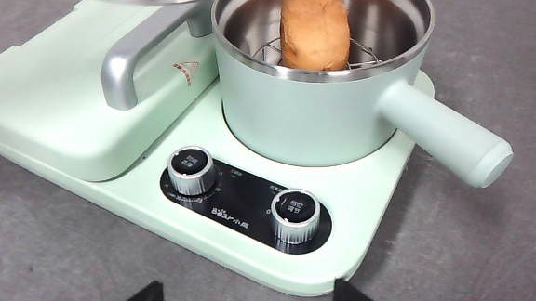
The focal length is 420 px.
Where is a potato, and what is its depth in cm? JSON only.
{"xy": [314, 25], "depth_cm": 30.4}
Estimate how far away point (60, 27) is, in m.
0.406
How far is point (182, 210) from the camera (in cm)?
30.3
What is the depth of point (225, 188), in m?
0.313
